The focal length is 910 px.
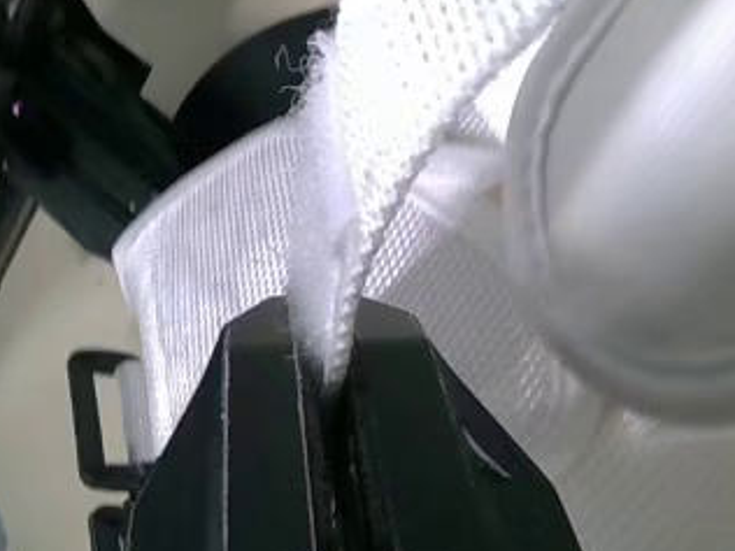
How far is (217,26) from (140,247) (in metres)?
0.101

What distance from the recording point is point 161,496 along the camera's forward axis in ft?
0.215

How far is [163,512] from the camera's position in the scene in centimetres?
6.4

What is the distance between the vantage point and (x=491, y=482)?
0.068 meters

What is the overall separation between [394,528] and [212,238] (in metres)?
0.100

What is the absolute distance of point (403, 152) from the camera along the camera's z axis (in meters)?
0.072

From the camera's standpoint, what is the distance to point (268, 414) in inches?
2.77

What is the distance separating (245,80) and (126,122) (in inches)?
1.48

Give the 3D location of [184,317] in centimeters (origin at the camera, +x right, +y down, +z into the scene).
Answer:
(-3.3, 0.7, 15.9)

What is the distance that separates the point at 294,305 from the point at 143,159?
0.395ft

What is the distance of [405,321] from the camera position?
0.081m

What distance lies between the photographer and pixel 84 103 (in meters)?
0.194

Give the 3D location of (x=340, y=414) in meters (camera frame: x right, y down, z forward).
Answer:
(-0.002, 0.012, 0.076)

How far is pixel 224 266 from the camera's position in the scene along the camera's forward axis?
0.507ft

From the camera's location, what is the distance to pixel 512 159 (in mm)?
142

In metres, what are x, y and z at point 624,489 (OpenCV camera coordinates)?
(0.035, 0.029, 0.130)

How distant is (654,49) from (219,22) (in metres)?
0.141

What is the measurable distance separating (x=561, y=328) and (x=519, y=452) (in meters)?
0.068
